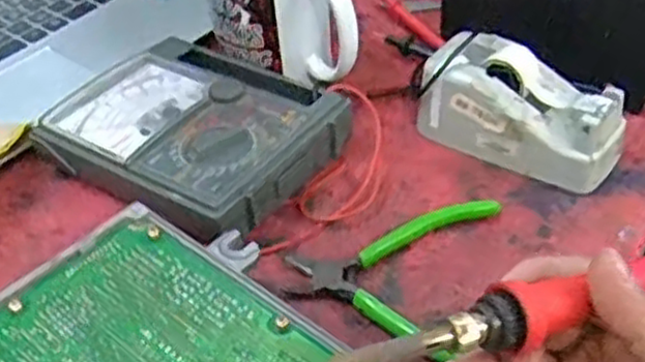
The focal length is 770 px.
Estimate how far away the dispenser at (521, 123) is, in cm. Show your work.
Edge pixels: (422, 71), (621, 154)
Physical span ≈ 12.8 cm
Span in the image = sqrt((621 - 422)^2 + (154 - 71)^2) = 216 px
Distance = focal length * physical span / span in the image = 770 * 12.8 / 216 = 45.6 cm
